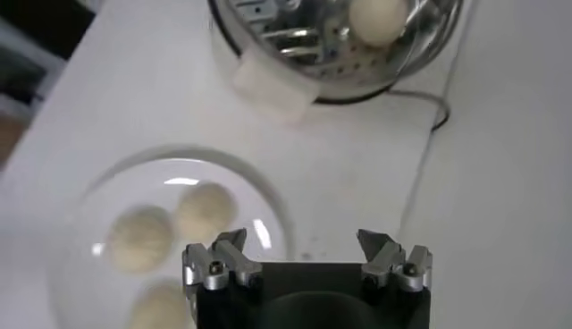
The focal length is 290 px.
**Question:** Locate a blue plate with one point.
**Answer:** blue plate not found

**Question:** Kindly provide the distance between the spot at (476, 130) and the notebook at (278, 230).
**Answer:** notebook not visible

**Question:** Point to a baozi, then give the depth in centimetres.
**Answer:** (206, 210), 42.7 cm

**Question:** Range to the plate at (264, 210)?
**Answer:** 43.8 cm

